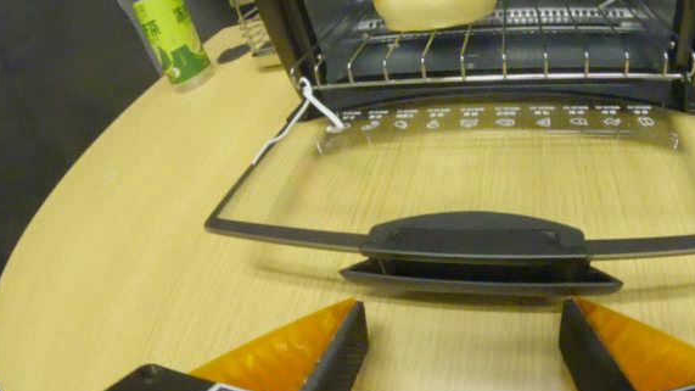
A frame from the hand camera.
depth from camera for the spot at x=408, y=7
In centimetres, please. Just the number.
21.0
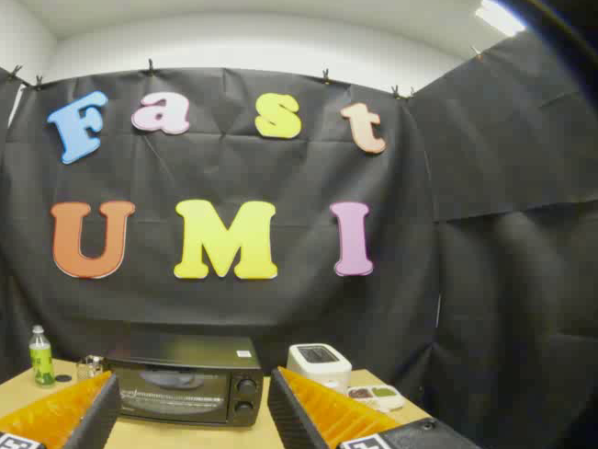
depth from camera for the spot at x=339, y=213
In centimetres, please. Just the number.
111.9
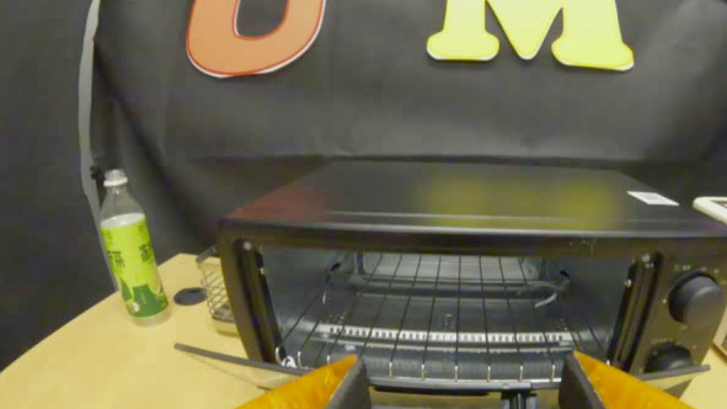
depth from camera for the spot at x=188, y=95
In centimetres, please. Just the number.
67.2
